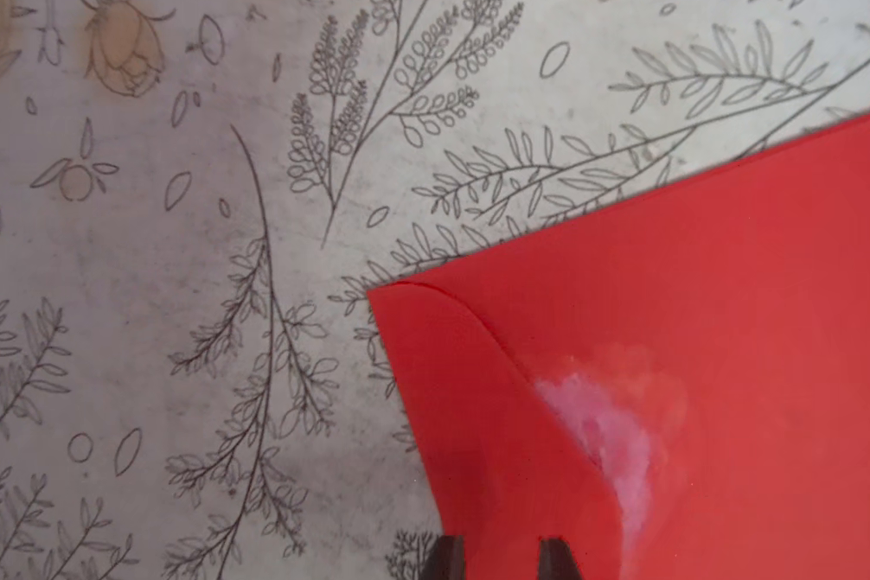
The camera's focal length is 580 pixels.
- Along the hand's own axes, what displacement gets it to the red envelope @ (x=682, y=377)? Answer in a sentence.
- Your fingertips get to the red envelope @ (x=682, y=377) if you move the hand 0.033 m to the right, 0.012 m up and 0.027 m forward.
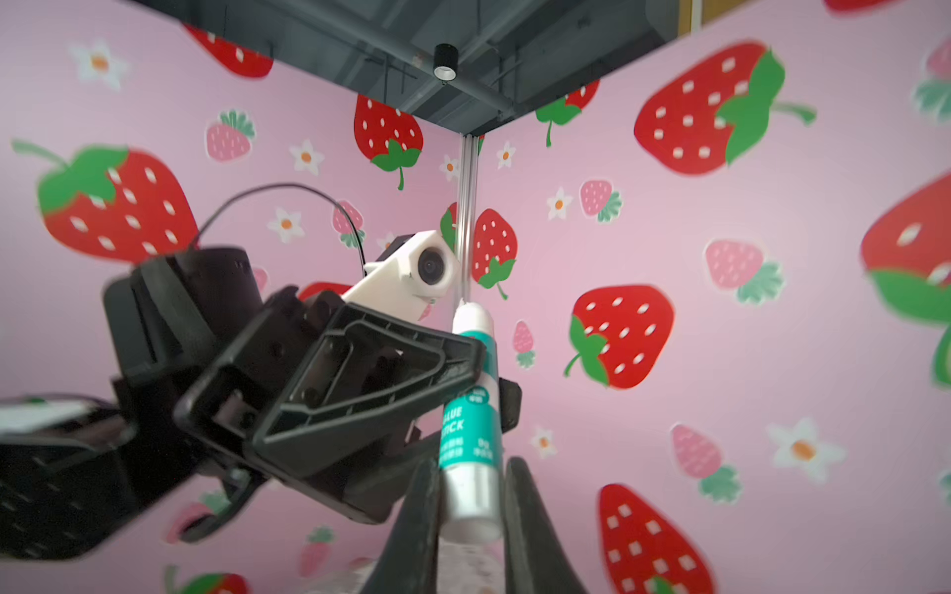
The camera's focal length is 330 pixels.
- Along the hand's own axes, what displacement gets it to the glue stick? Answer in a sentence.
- Your fingertips get to the glue stick if you move the hand 0.000 m to the left, 0.009 m up and 0.005 m forward.
